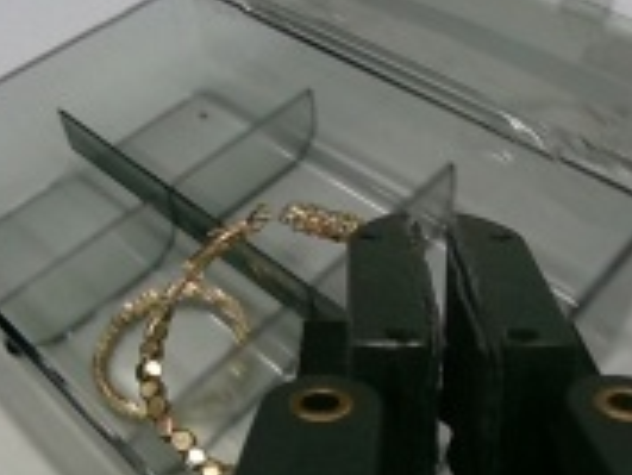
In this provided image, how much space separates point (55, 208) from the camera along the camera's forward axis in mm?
262

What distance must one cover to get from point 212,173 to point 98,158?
0.047 metres

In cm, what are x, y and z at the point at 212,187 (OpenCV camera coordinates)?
(-3.1, -1.5, 24.0)

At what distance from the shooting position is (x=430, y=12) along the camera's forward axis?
1.040 ft

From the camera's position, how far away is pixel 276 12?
25.0 centimetres

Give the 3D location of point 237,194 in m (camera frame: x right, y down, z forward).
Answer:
(-0.024, -0.014, 0.248)

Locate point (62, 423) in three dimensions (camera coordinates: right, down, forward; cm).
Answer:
(-6.6, 4.9, 20.7)

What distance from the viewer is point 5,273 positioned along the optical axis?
0.245 m

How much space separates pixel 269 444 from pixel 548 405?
0.093 ft

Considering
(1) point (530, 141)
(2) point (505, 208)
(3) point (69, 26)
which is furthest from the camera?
(3) point (69, 26)

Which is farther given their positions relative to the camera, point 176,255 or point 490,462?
point 176,255

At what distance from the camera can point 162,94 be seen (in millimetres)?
287

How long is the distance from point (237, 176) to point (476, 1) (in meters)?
0.142

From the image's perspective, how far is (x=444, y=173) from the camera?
21.8 cm

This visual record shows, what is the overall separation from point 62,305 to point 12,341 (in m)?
0.060

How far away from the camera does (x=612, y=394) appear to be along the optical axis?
0.230ft

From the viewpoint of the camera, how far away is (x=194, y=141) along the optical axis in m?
0.279

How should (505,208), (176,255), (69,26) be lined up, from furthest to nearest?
(69,26) → (176,255) → (505,208)

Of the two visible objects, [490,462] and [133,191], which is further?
[133,191]

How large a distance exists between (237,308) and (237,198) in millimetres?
43

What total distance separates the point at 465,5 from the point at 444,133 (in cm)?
12.2

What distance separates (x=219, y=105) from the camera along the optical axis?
291 millimetres
